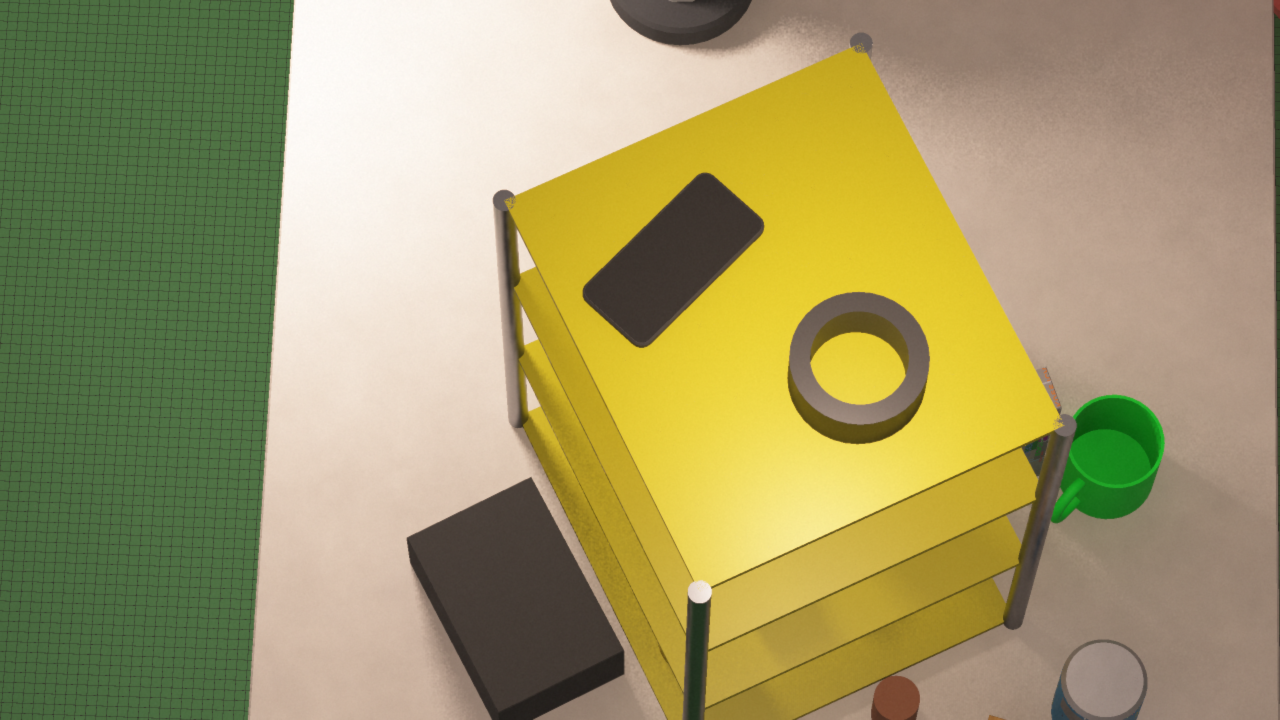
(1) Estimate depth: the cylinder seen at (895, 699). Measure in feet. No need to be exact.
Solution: 14 feet.
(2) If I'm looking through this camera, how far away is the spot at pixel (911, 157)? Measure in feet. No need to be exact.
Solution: 12 feet.
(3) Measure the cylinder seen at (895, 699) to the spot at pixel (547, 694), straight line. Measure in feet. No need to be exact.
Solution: 1 foot.
